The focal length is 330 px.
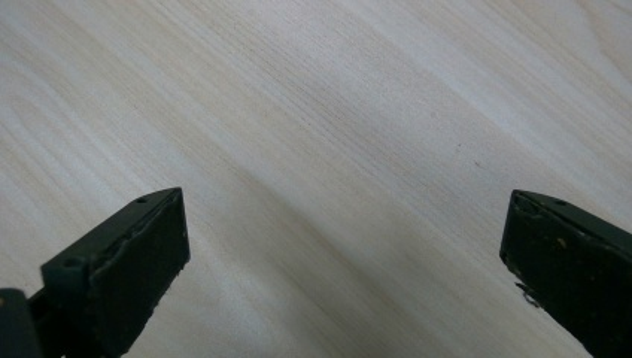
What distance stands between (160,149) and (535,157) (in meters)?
0.154

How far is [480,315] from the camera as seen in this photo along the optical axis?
0.406 feet

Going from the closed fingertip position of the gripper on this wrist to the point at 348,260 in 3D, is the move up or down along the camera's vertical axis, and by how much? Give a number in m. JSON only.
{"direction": "down", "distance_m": 0.026}

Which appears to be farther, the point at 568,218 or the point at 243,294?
the point at 243,294

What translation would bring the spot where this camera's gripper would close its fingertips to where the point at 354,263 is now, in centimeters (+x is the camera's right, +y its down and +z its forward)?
(0.6, 2.7, 1.5)

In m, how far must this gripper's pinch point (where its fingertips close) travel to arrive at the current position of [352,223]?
0.021

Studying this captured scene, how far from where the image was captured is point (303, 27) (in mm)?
140

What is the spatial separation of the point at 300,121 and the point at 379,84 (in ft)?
0.120

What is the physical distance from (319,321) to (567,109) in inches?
5.19

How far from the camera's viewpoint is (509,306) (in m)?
0.124

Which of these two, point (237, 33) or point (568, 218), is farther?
point (237, 33)

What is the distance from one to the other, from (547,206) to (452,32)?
0.317ft

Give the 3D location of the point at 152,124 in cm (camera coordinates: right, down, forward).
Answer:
(-6.9, -2.3, 13.6)

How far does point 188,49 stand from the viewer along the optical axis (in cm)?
14.0

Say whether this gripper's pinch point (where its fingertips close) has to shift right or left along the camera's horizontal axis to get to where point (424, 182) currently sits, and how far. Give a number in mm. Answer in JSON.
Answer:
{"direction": "right", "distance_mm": 35}

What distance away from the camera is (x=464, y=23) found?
0.452 feet

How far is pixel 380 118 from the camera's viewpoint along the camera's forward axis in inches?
5.26

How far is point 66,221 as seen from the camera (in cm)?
13.3

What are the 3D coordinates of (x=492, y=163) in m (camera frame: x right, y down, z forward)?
(0.071, -0.006, 0.130)

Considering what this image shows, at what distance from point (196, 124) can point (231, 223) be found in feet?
0.144

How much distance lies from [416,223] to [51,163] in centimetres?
15.3

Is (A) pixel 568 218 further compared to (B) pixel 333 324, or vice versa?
(B) pixel 333 324

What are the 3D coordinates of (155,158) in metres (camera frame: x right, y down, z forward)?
(-0.066, -0.008, 0.134)

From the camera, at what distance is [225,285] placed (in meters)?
0.128

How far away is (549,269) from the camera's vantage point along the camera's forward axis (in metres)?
0.071
